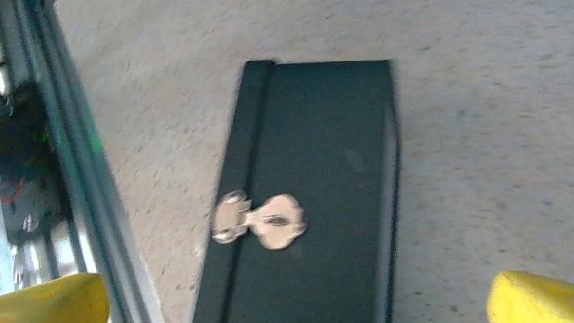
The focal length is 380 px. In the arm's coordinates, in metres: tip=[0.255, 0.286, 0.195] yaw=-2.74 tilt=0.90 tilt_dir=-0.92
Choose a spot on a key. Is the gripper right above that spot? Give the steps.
Key: pixel (260, 222)
Spot straight below the gripper: (342, 300)
Gap right in the picture: about -0.034 m
Gap up in the picture: about 0.032 m
Picture right, in the arm's axes = (cos(yaw), sin(yaw)) = (cos(-2.74), sin(-2.74)) = (-0.920, -0.391)
Picture up, in the arm's axes = (-sin(yaw), cos(yaw)) = (0.391, -0.920)
Move = gap right * picture right + gap up * picture up = -0.034 * (-0.920, -0.391) + 0.032 * (0.391, -0.920) = (0.044, -0.016) m
New position = tip + move = (0.255, 0.286) + (0.044, -0.016) = (0.299, 0.270) m
Distance to move = sqrt(0.044^2 + (-0.016)^2) = 0.047 m
Lined up (within 0.02 m)? 0.047 >= 0.02, so no
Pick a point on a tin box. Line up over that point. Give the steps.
Tin box: pixel (339, 146)
Spot straight below the gripper: (342, 300)
Gap right in the picture: about 0.002 m
Gap up in the picture: about 0.063 m
Picture right, in the arm's axes = (cos(yaw), sin(yaw)) = (cos(-2.74), sin(-2.74)) = (-0.920, -0.391)
Picture up, in the arm's axes = (-sin(yaw), cos(yaw)) = (0.391, -0.920)
Move = gap right * picture right + gap up * picture up = 0.002 * (-0.920, -0.391) + 0.063 * (0.391, -0.920) = (0.023, -0.059) m
New position = tip + move = (0.255, 0.286) + (0.023, -0.059) = (0.278, 0.227) m
Distance to move = sqrt(0.023^2 + (-0.059)^2) = 0.063 m
Lined up before moving (within 0.02 m)? 0.063 >= 0.02, so no
